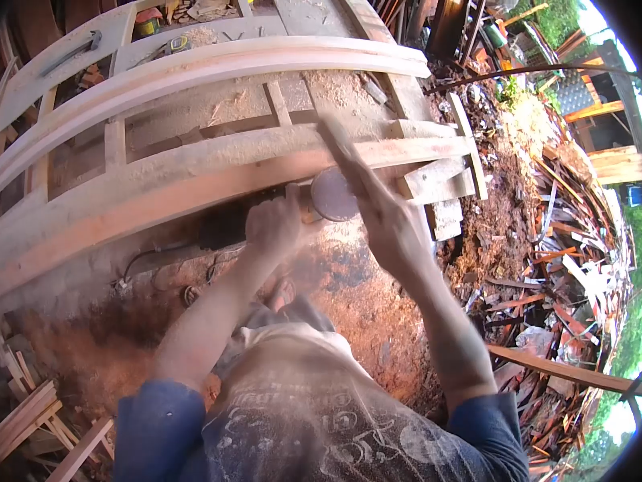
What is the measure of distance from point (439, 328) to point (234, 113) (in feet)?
4.669

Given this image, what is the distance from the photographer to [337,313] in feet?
4.589

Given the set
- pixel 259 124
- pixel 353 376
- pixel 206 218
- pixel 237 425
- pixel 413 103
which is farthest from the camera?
pixel 259 124

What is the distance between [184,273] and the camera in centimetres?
110.7

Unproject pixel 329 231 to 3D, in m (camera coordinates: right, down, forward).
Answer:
(0.049, -0.051, 1.400)

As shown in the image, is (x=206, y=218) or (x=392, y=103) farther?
(x=392, y=103)

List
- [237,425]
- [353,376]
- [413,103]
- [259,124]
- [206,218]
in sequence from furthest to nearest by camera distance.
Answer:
[259,124], [413,103], [206,218], [353,376], [237,425]

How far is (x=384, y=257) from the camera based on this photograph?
29.8cm

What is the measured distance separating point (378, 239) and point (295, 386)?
0.210 m

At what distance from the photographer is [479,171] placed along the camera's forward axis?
1.997ft

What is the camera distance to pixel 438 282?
0.284 metres

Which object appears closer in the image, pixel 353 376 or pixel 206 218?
pixel 353 376

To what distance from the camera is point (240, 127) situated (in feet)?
2.557

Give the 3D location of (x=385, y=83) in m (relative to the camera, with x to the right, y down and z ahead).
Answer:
(0.204, -0.475, 0.618)

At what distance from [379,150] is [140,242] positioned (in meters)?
0.472

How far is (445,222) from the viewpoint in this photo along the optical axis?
25.34 inches

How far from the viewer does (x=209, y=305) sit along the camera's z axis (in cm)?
29.0

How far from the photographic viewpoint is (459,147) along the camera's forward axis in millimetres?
534

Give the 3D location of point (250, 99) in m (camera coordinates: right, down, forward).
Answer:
(-0.402, -0.848, 1.254)

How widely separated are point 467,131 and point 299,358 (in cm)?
74.6

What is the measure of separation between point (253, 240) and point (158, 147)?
70.2cm

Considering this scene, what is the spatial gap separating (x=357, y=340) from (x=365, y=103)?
127.5 cm
